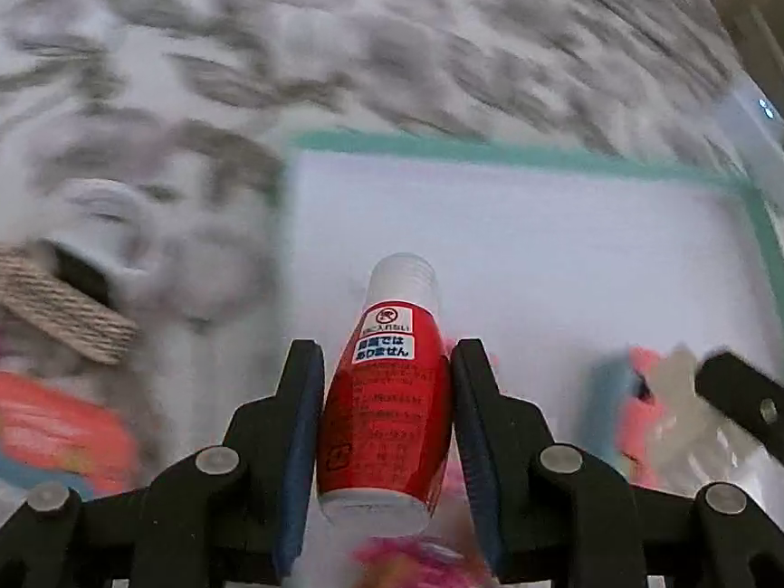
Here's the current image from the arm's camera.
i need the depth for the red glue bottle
10.2 centimetres
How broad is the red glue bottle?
2.5 centimetres
